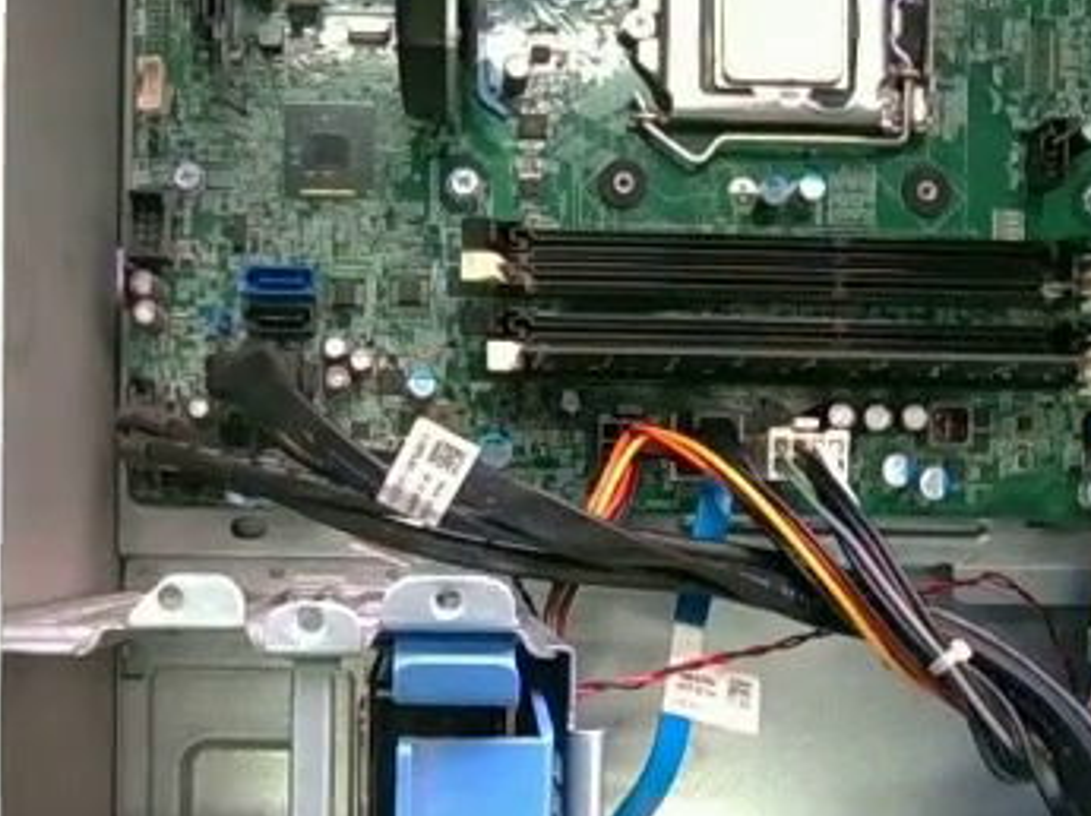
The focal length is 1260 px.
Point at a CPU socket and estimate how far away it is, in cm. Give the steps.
Location: (766, 36)
Edges: (631, 48), (928, 44)
Size in pixels = √((928 − 631)² + (48 − 44)²) = 297 px
Physical size ≈ 7.2 cm
Distance = focal length × physical size ÷ size in pixels = 1260 × 7.2 ÷ 297 = 30.5 cm
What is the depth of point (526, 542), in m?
0.241
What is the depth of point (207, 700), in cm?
31.8
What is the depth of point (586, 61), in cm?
30.2
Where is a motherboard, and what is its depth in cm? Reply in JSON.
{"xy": [570, 115], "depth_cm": 30.2}
